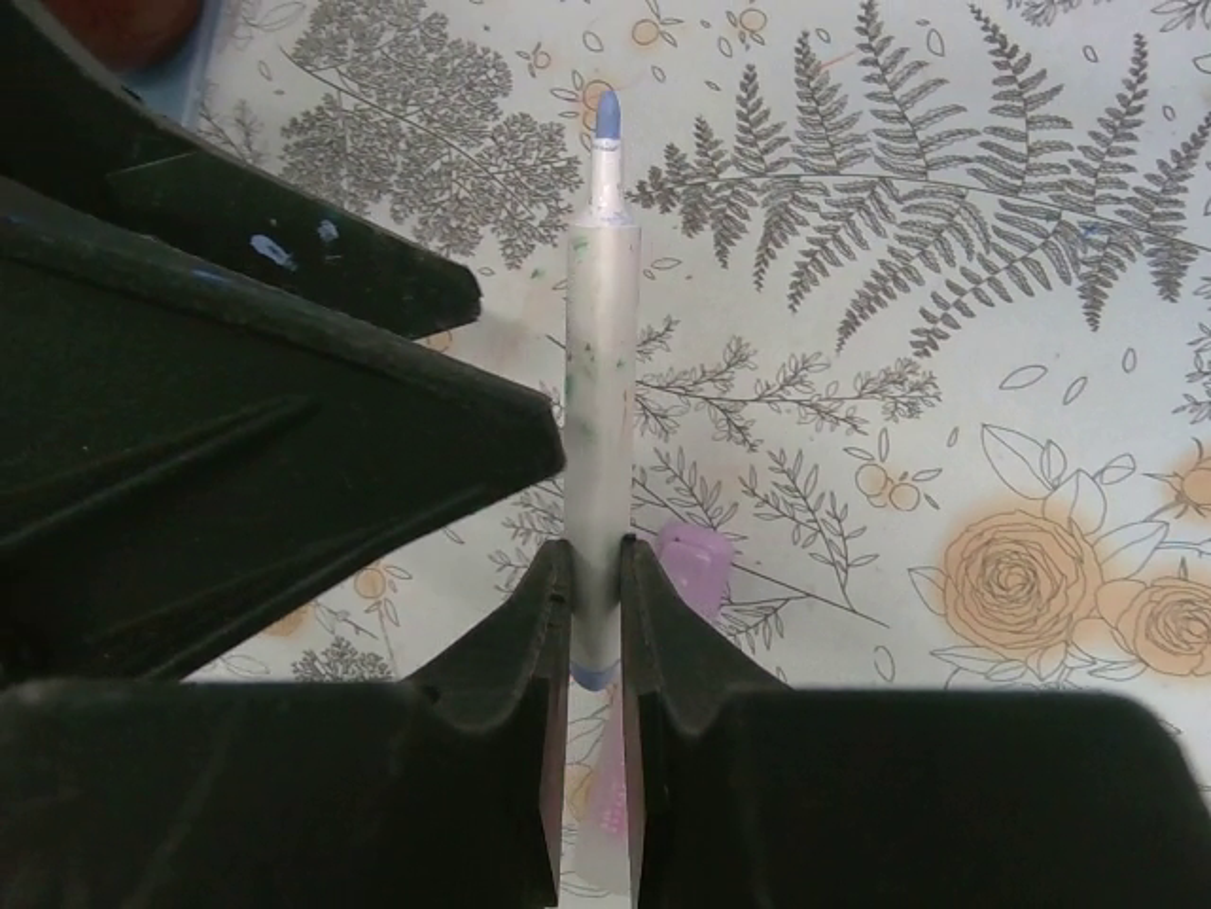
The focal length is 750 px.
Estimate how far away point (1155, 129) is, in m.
0.196
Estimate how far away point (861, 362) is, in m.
0.219
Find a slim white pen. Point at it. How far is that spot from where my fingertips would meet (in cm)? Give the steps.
Where the fingertips would meet: pixel (599, 558), depth ≈ 14.9 cm
Slim white pen: pixel (602, 235), depth ≈ 12.1 cm
Forward = object depth − fingertip depth = 12.1 − 14.9 = -2.8 cm
Right of the fingertips ≈ 0.1 cm
Down from the fingertips ≈ -5.6 cm
Total distance = √(forward² + right² + down²) = √((-2.8)² + 0.1² + (-5.6)²) = 6.3 cm
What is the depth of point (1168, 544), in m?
0.197
